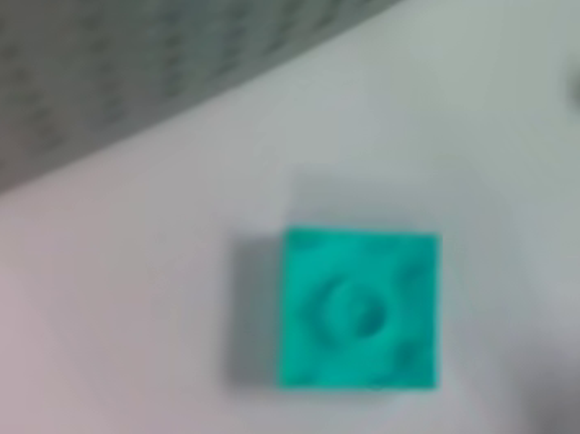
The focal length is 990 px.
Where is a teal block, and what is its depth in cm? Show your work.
Position in the image: (356, 312)
Edges: (356, 389), (359, 233)
Span in the image = √((359 - 356)² + (389 - 233)²) = 156 px
Real span ≈ 3.1 cm
Depth = focal length × real span / span in the image = 990 × 3.1 / 156 = 19.7 cm
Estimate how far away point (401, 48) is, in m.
0.228
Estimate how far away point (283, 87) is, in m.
0.218
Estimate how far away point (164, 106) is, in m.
0.180
